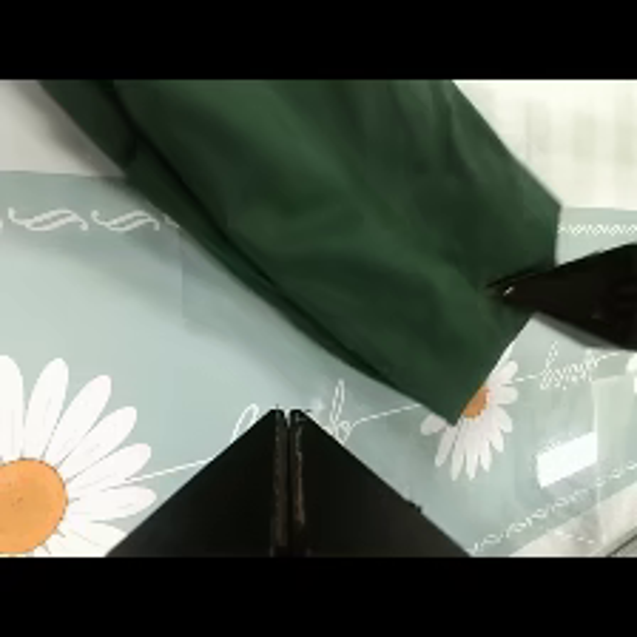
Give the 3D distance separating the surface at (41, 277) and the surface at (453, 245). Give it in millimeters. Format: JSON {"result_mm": 243}
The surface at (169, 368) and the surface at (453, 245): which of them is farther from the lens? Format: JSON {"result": "surface at (453, 245)"}
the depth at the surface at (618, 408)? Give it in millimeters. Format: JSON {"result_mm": 612}
